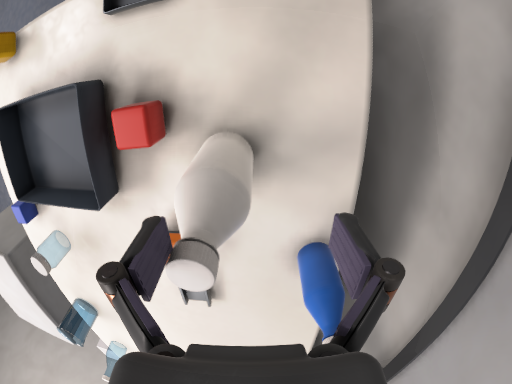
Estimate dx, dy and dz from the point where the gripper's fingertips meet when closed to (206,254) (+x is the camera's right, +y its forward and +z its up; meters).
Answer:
(-0.026, 0.000, -0.014)

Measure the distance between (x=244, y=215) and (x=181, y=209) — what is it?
0.05m

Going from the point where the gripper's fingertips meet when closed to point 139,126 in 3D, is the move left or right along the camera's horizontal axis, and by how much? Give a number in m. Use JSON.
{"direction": "left", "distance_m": 0.129}

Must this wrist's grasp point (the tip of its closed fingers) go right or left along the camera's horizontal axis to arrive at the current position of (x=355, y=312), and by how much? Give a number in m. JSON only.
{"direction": "right", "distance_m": 0.038}

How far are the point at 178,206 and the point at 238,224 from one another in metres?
0.05

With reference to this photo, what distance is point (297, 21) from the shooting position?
225 mm

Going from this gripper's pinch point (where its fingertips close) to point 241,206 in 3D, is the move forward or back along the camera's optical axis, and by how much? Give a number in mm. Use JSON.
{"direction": "forward", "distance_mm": 54}

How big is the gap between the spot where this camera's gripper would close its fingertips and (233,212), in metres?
0.05

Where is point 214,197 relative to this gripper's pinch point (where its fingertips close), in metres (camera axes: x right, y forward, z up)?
(-0.027, 0.037, 0.019)

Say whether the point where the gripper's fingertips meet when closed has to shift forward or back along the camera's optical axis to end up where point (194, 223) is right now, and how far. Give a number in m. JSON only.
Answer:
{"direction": "forward", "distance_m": 0.022}

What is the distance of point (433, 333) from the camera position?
36.8cm

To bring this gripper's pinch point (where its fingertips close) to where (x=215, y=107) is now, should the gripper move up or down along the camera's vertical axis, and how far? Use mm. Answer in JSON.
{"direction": "up", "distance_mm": 129}

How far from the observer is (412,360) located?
1.384 ft

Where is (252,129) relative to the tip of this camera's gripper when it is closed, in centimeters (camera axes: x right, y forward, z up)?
(-0.1, 15.6, 10.2)

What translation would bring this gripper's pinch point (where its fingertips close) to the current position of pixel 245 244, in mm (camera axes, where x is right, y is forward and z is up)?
(-13, 242, -62)

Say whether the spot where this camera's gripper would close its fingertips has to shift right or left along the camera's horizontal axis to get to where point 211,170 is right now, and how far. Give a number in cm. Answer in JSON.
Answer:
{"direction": "left", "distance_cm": 3.2}

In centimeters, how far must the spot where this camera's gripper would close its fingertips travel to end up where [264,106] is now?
19.2

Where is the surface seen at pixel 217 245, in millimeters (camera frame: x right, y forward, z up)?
(-27, 159, -37)

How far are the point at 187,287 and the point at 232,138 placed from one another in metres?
0.18

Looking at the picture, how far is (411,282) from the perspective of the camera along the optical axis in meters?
0.60
